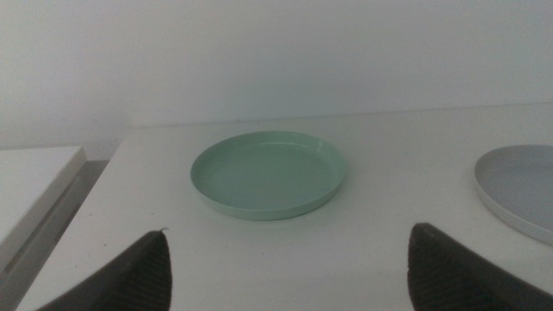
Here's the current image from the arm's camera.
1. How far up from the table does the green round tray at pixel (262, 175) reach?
0.7 in.
